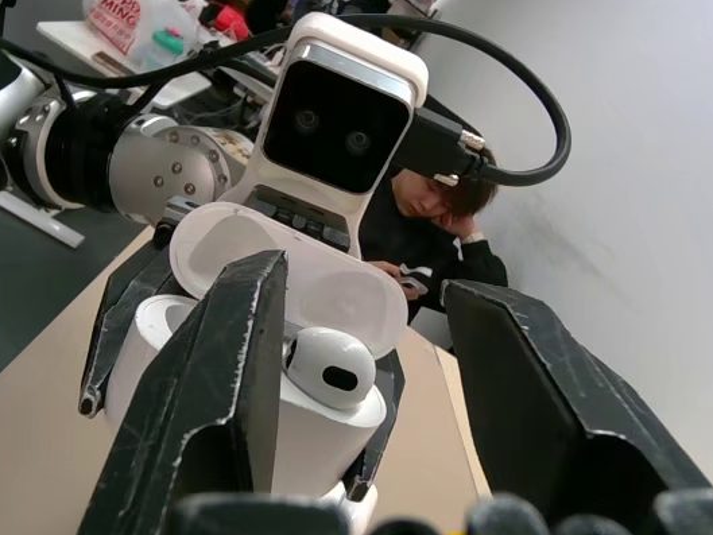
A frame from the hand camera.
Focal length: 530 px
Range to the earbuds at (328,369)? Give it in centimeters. 10 cm
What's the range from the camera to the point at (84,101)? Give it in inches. 11 in
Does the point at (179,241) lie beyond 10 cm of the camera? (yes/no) yes
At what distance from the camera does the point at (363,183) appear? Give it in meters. 0.17 m
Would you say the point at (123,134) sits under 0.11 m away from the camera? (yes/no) no
